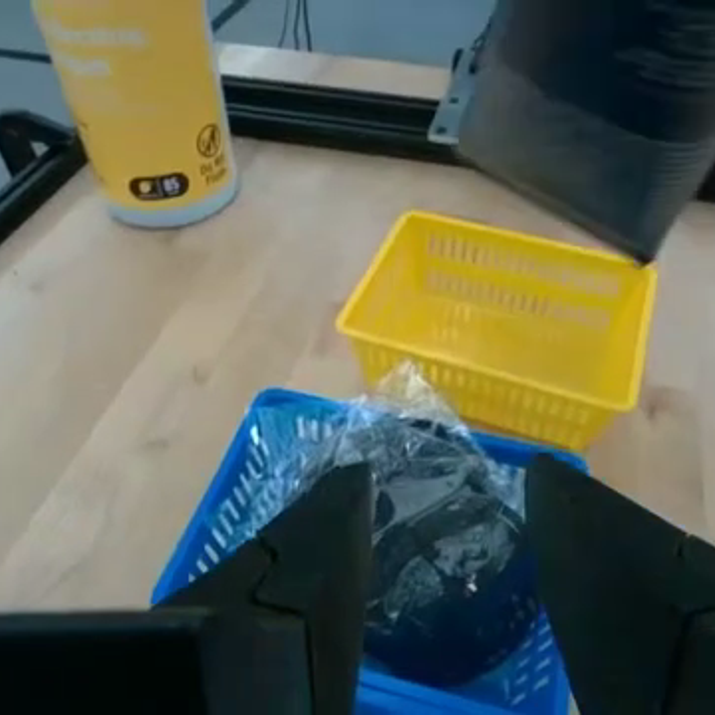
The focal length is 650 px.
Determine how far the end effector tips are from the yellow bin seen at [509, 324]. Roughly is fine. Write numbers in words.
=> thirty centimetres
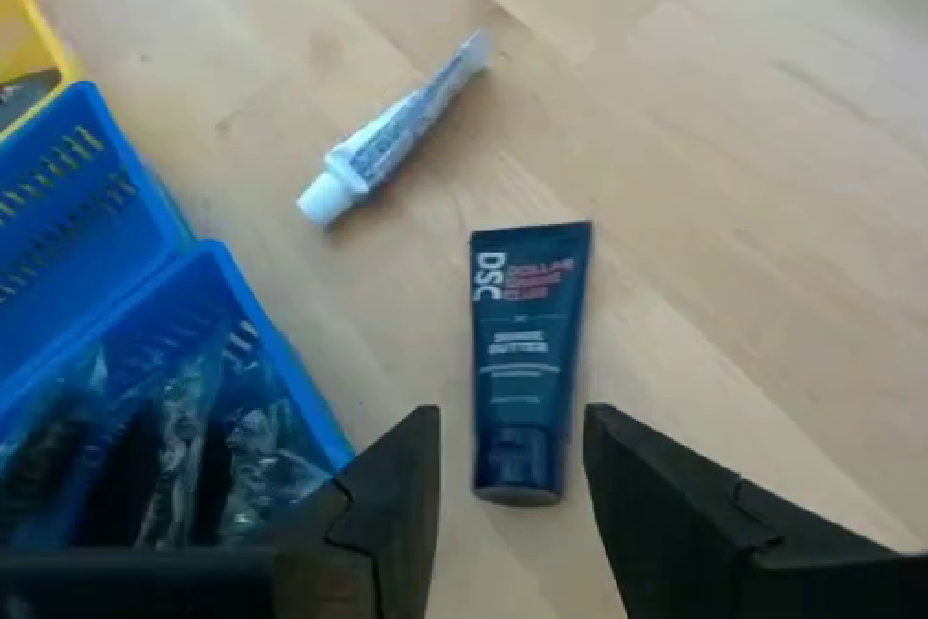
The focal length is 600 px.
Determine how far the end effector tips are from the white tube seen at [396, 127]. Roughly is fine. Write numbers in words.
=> sixteen centimetres
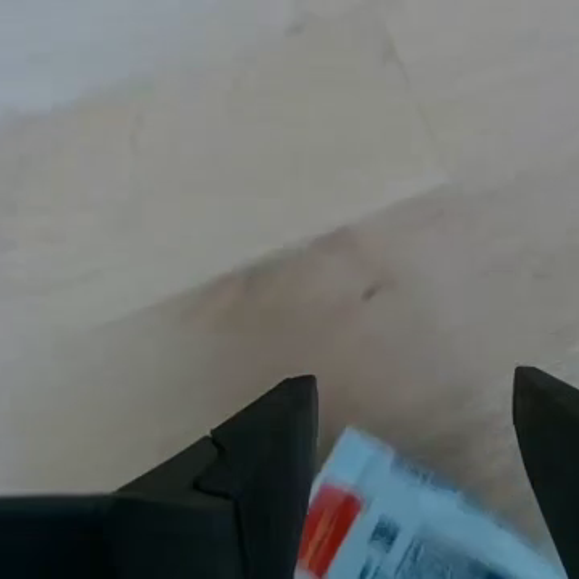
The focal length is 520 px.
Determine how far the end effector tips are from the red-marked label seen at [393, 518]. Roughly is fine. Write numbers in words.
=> three centimetres
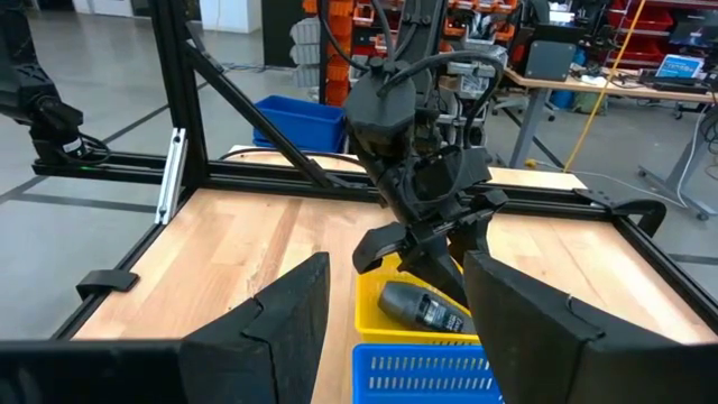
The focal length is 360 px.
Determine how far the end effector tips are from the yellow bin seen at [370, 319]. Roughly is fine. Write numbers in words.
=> thirty centimetres
